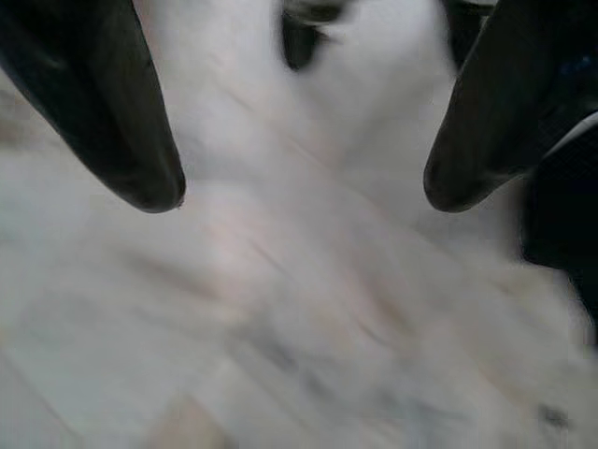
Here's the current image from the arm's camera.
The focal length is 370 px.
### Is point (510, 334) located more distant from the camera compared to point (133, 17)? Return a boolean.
True

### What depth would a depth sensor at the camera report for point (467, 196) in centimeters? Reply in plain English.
Looking through the camera, point (467, 196) is about 9.8cm away.

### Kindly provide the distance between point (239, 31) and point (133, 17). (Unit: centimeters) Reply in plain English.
Point (133, 17) lies at a distance from point (239, 31) of about 56.3cm.

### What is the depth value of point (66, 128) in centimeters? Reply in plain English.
Along the camera's viewing axis, point (66, 128) is 7.3cm out.

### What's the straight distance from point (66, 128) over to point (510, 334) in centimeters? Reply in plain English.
distance from point (66, 128) to point (510, 334) is roughly 84.3cm

